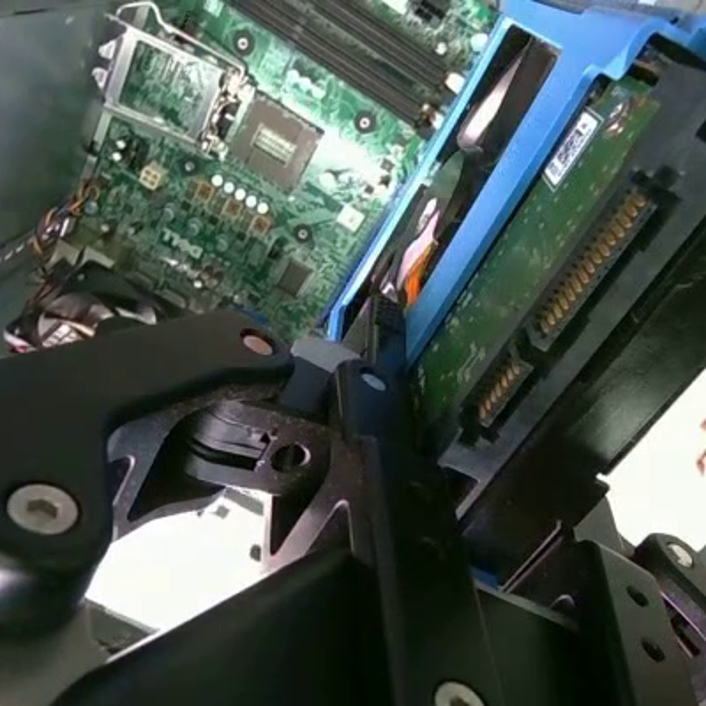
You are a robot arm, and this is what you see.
* **the square chip at (276, 142) physical width:** 41 mm.
* **the square chip at (276, 142) depth estimate:** 391 mm.
